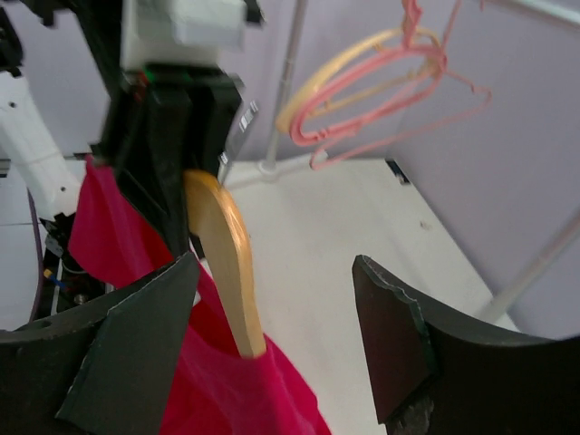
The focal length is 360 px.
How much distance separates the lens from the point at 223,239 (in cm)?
21.3

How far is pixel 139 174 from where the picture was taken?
244 millimetres

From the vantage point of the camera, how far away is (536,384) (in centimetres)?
4.8

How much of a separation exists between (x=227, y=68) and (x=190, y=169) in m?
0.608

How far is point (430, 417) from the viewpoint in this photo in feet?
0.248

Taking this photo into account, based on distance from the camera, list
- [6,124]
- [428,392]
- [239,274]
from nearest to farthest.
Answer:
[428,392], [239,274], [6,124]

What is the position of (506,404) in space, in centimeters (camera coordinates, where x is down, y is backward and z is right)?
(2.8, -5.4, 3.3)

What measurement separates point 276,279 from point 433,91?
0.626 metres

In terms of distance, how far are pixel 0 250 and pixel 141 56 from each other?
62.5 centimetres

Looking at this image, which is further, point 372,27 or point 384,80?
point 384,80

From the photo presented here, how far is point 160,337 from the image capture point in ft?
0.353

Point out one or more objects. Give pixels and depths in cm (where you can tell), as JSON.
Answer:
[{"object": "hanger", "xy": [227, 263]}, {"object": "red cloth", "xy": [227, 390], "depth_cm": 24.6}]

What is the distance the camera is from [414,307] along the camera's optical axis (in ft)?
0.297

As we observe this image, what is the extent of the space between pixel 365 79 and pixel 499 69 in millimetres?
289

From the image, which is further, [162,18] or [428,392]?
[162,18]

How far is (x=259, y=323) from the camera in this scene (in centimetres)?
22.1

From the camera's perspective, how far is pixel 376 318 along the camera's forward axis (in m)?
0.115

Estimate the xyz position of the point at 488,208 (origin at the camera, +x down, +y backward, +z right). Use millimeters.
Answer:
(-31, -775, 435)
